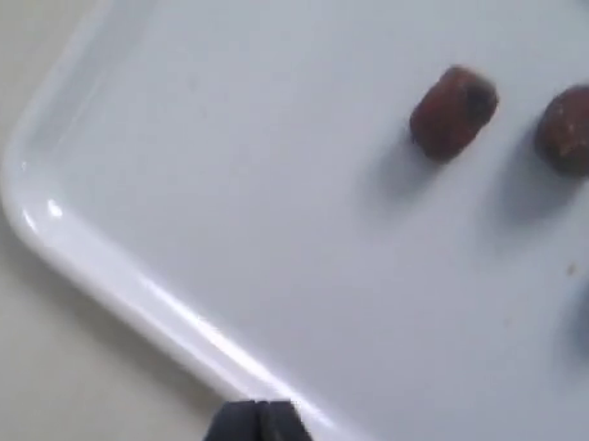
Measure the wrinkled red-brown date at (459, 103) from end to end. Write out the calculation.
Actual size ≈ 2.9 cm
Edge pixels: (422, 148), (483, 77)
Size in the image = √((483 − 422)² + (148 − 77)²) = 94 px
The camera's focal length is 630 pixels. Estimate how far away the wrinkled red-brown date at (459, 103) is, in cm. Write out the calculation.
Depth = focal length × actual size ÷ size in the image = 630 × 2.9 ÷ 94 = 19.4 cm
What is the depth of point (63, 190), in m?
0.231
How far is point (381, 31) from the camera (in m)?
0.221
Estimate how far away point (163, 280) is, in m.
0.230
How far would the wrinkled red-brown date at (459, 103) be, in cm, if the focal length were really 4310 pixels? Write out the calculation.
Depth = focal length × actual size ÷ size in the image = 4310 × 2.9 ÷ 94 = 133.0 cm
